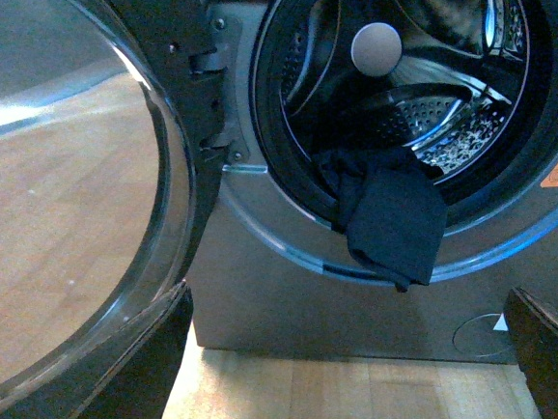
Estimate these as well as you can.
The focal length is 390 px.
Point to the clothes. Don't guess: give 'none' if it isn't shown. (392, 224)
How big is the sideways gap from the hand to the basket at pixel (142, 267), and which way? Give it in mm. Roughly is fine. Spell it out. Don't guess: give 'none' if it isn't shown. none
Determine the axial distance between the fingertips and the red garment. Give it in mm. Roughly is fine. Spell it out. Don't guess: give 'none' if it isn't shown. none
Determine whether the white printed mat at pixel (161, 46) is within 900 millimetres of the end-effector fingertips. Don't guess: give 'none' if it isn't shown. none
